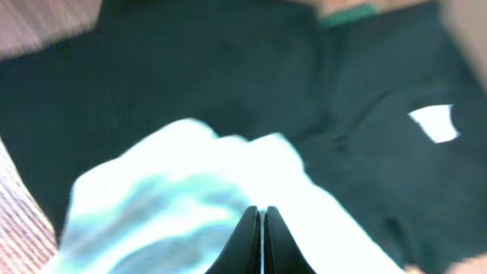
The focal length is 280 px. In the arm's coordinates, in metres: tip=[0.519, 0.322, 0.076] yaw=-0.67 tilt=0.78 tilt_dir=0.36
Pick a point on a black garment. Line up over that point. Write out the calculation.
Black garment: pixel (216, 53)
Spot straight below the gripper: (220, 205)
Offset right in the image ≈ -0.004 m
Offset up in the image ≈ 0.081 m
Image right, in the arm's axes = (cos(yaw), sin(yaw)) = (cos(-0.67), sin(-0.67)) = (0.784, -0.621)
Image up, in the arm's axes = (-sin(yaw), cos(yaw)) = (0.621, 0.784)
Move = offset right * image right + offset up * image up = -0.004 * (0.784, -0.621) + 0.081 * (0.621, 0.784) = (0.047, 0.066) m
Target = tip + move = (0.519, 0.322) + (0.047, 0.066) = (0.566, 0.388) m
Length of the move = sqrt(0.047^2 + 0.066^2) = 0.081 m
Lined up already (within 0.02 m)? 0.081 >= 0.02, so no
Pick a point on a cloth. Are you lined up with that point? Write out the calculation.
Cloth: pixel (161, 200)
Spot straight below the gripper: (220, 205)
Offset right in the image ≈ -0.027 m
Offset up in the image ≈ 0.002 m
Image right, in the arm's axes = (cos(yaw), sin(yaw)) = (cos(-0.67), sin(-0.67)) = (0.784, -0.621)
Image up, in the arm's axes = (-sin(yaw), cos(yaw)) = (0.621, 0.784)
Move = offset right * image right + offset up * image up = -0.027 * (0.784, -0.621) + 0.002 * (0.621, 0.784) = (-0.020, 0.018) m
Target = tip + move = (0.519, 0.322) + (-0.020, 0.018) = (0.499, 0.340) m
Length of the move = sqrt((-0.020)^2 + 0.018^2) = 0.027 m
Lined up (within 0.02 m)? 0.027 >= 0.02, so no
